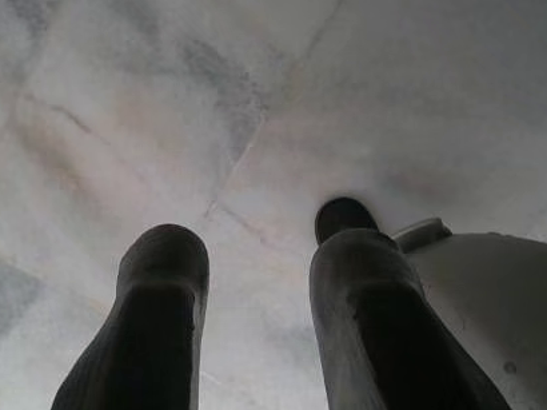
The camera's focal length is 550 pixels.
1. Estimate how far from the lens pixel [474, 39] is. Measure in cm. Format: JSON
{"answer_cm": 60.8}
2. Range to pixel [424, 100], in cm? Format: JSON
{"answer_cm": 60.9}
3. Kindly provide the distance between pixel [291, 398] and pixel [424, 100]. Measure in cm. Format: JSON
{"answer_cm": 37.0}
4. i need the depth for pixel [242, 151]
Measure in cm. Format: JSON
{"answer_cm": 61.8}
5. Need depth of pixel [418, 205] from the camera. Measure in cm. Format: JSON
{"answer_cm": 61.5}
6. How far do you reckon pixel [18, 38] is from pixel [242, 151], in cm? Format: JSON
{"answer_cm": 30.2}
7. Distance of pixel [291, 398] from the lens, in cm? Format: JSON
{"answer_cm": 64.1}
